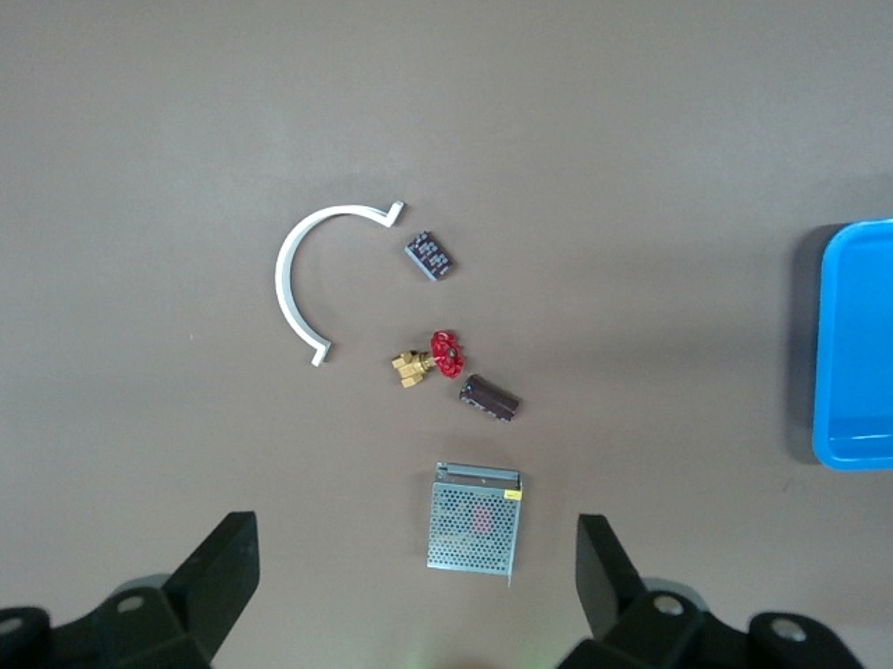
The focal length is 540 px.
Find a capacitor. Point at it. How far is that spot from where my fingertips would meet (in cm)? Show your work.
Where the fingertips would meet: pixel (417, 544), depth ~ 16.4 cm
Capacitor: pixel (489, 399), depth ~ 59.3 cm
Ahead = object depth - fingertip depth = 59.3 - 16.4 = 42.9 cm
Right of the fingertips ~ 5.2 cm
Down from the fingertips ~ 0.2 cm
Total distance = sqrt(ahead**2 + right**2 + down**2) = sqrt(42.9**2 + 5.2**2 + 0.2**2) = 43.2 cm
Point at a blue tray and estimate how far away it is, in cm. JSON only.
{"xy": [854, 350], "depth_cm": 57.4}
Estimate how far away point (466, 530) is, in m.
0.615
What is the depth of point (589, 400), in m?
0.609
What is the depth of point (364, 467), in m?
0.646
